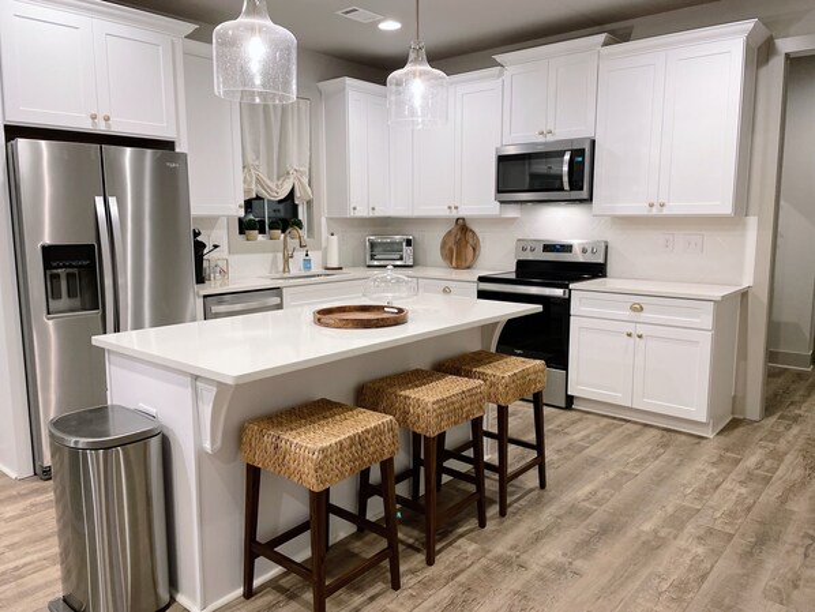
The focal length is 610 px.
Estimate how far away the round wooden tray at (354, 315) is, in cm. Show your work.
Edge pixels: (313, 316), (407, 316)
Physical size ≈ 40.2 cm
Size in the image = 407 − 313 = 94 px
Distance = focal length × physical size / size in the image = 610 × 40.2 / 94 = 260.9 cm
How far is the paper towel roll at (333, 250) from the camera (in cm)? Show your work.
Edge pixels: (333, 232), (333, 269)
Physical size ≈ 32.6 cm
Size in the image = 269 − 232 = 37 px
Distance = focal length × physical size / size in the image = 610 × 32.6 / 37 = 537.5 cm
